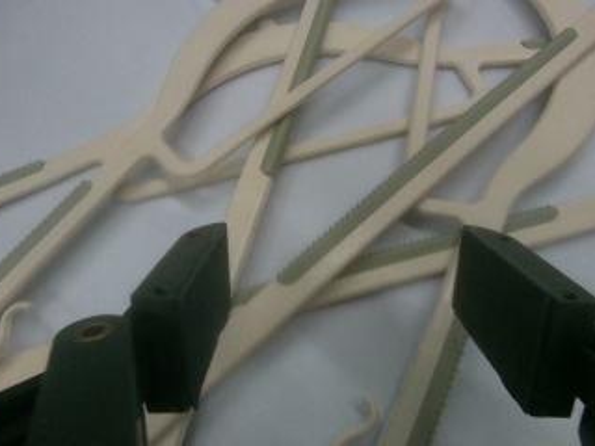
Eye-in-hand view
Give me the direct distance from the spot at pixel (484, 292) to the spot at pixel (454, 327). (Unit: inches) 1.6 in
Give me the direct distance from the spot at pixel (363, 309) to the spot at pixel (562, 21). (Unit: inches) 6.0 in
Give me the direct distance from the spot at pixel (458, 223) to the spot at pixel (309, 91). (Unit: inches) 3.1 in
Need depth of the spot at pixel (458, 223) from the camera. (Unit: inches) Looks like 5.4 in.
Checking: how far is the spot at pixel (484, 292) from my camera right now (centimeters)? 8.4 cm.
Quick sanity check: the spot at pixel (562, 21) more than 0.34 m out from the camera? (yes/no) No.
